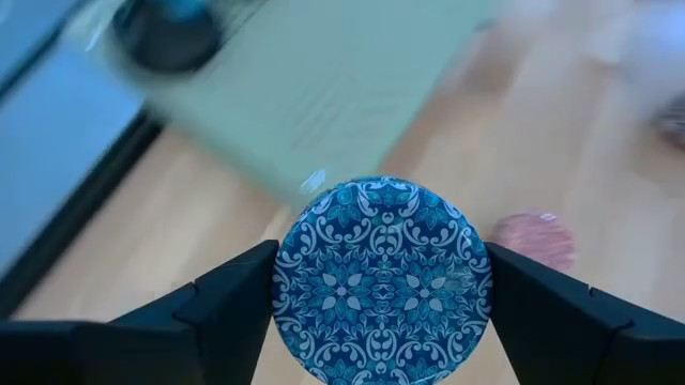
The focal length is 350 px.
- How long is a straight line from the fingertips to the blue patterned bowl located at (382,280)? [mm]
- approximately 18 millimeters
